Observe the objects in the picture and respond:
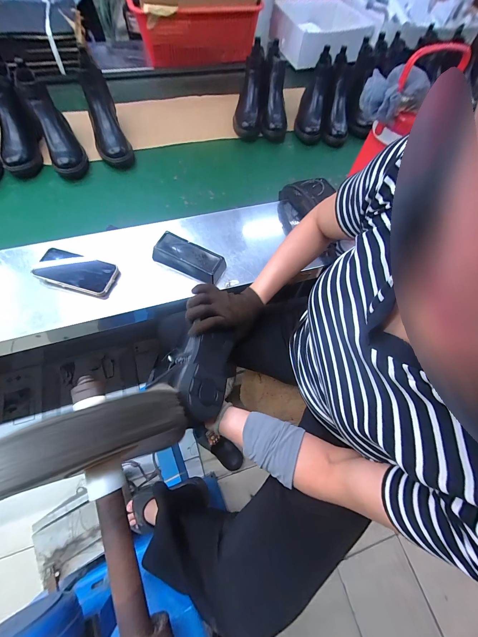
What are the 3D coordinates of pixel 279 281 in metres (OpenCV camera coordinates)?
(0.082, -0.075, 0.507)

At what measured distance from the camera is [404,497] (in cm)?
24.3

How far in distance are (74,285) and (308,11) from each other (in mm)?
1645

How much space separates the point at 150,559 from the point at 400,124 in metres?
1.044

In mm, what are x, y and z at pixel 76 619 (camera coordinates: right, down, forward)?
(-306, 567, 474)

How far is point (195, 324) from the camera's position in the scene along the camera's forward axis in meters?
0.450

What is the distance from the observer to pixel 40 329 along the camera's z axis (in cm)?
50.4

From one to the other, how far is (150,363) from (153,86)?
1151mm

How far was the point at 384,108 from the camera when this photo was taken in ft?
1.531

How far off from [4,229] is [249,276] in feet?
2.080

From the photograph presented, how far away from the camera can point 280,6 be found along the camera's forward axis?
120.9cm

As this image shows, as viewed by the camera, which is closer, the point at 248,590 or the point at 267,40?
the point at 248,590

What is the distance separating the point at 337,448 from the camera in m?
0.384

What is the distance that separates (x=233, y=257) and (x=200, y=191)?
0.250m

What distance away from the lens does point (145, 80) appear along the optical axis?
921mm

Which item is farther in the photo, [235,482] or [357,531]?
[235,482]

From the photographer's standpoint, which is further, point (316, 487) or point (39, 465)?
point (316, 487)

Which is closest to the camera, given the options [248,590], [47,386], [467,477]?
[467,477]

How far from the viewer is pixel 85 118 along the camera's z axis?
0.802 m

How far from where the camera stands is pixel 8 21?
707 mm

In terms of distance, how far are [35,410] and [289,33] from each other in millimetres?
2002

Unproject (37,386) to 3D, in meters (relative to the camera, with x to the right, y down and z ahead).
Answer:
(-0.943, 0.318, 1.176)

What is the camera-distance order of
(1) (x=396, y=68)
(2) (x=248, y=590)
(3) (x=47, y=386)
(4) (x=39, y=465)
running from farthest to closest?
(3) (x=47, y=386)
(1) (x=396, y=68)
(2) (x=248, y=590)
(4) (x=39, y=465)
